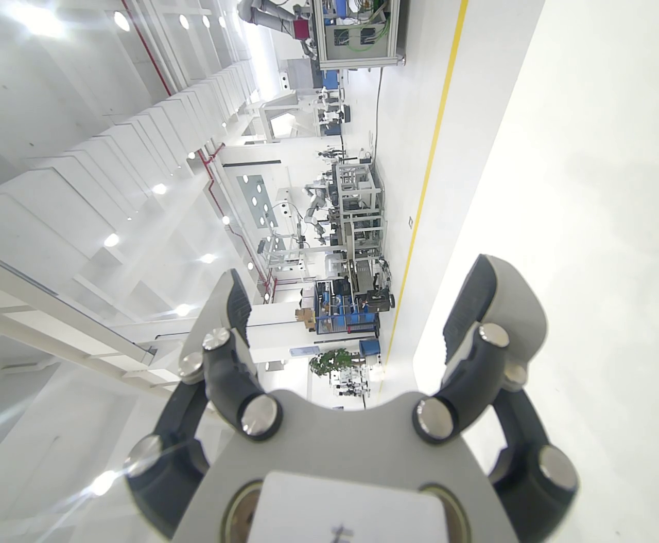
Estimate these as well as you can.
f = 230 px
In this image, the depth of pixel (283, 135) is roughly 22 feet.
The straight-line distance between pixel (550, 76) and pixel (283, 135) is 25 feet.
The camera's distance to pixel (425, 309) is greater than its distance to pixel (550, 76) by 8 feet.
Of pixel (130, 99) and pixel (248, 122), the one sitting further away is pixel (248, 122).
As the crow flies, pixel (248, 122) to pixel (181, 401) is 27 feet.
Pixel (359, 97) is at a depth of 17 feet.
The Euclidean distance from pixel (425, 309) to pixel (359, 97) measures 16 feet.
